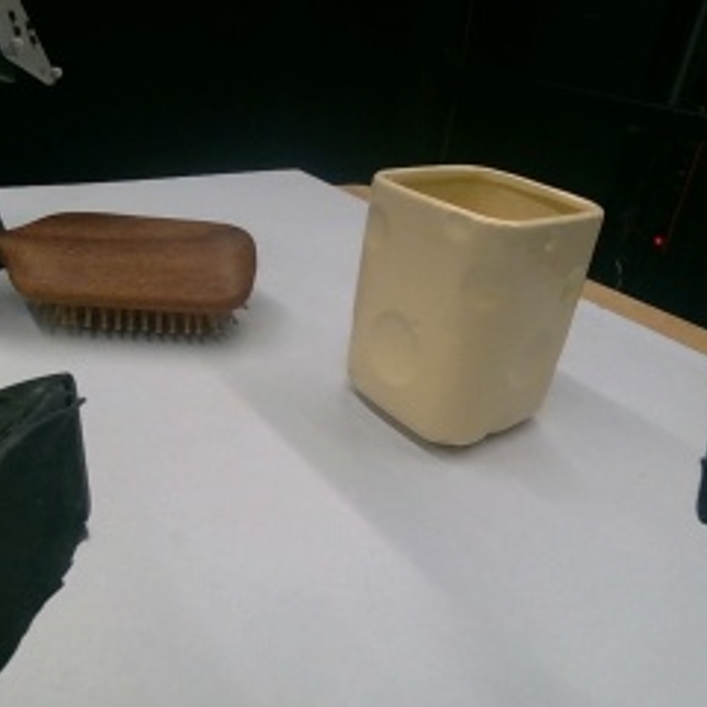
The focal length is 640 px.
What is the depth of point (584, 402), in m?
0.35
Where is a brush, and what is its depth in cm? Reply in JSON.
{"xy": [116, 263], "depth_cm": 34.3}
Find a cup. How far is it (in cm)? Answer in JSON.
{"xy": [469, 301], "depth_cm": 25.2}
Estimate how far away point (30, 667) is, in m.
0.18
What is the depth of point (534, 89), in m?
1.27
